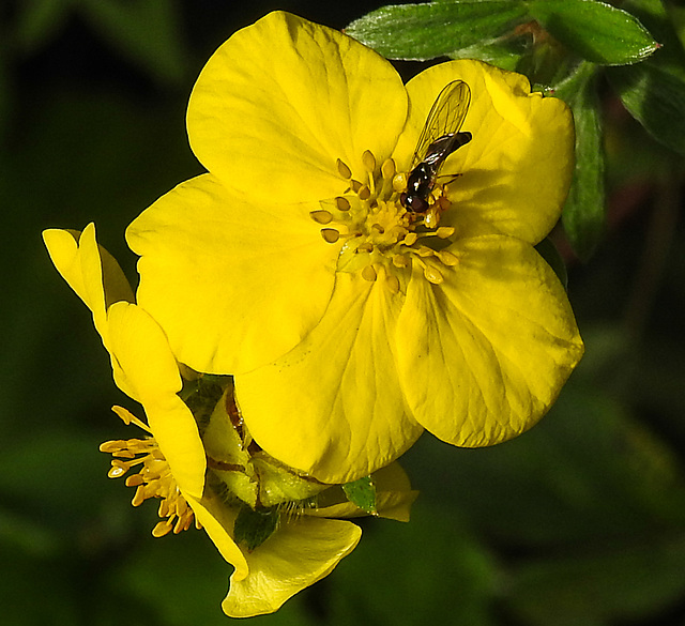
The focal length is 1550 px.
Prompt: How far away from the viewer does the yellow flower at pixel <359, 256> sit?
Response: 9.7 cm

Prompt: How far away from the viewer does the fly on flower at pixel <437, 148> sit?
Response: 9.2 cm

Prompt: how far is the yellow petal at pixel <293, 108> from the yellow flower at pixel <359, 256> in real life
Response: 1.0 cm

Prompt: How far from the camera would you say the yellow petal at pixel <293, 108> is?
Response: 9.6 cm

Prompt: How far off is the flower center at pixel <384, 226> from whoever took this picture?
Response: 9.7 cm

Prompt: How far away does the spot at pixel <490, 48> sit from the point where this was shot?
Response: 10.3 cm

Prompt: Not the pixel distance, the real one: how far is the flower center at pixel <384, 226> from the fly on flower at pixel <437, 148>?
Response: 0.7 cm

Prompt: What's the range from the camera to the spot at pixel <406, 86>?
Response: 9.8 cm

